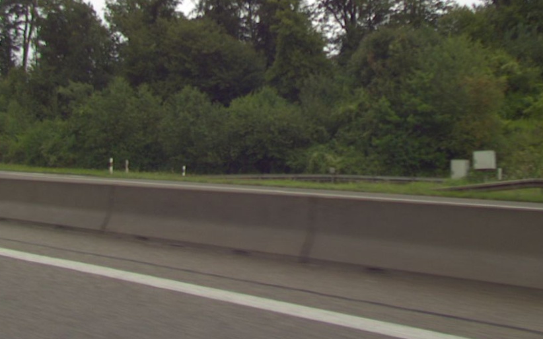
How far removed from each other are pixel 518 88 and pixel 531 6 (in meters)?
15.8

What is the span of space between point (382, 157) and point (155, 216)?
122ft

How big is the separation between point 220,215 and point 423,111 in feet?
119

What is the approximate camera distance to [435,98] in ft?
153

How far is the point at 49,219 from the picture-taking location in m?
11.5

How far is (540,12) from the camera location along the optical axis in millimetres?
66531

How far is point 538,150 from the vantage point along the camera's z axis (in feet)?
148

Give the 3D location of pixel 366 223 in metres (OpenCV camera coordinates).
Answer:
(1.10, 0.60, 7.91)

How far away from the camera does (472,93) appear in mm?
43612

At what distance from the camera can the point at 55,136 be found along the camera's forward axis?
5630 cm

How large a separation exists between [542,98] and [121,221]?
145 feet

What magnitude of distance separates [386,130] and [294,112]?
7.04m

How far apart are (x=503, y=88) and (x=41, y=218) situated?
3839cm

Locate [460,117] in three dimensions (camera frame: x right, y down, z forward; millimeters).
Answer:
(12347, -3378, 44260)

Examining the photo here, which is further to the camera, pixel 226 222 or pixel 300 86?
pixel 300 86

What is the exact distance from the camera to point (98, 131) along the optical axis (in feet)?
179

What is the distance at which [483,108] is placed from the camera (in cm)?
4346

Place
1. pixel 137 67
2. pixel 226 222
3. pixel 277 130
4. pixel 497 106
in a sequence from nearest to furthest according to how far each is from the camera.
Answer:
pixel 226 222
pixel 497 106
pixel 277 130
pixel 137 67

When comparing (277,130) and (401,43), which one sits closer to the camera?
(277,130)

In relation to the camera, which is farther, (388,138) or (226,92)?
(226,92)

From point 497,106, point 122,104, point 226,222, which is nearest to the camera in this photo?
point 226,222

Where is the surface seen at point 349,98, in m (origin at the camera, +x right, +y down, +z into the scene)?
(6.07, -5.46, 52.07)

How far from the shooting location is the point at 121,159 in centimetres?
5286
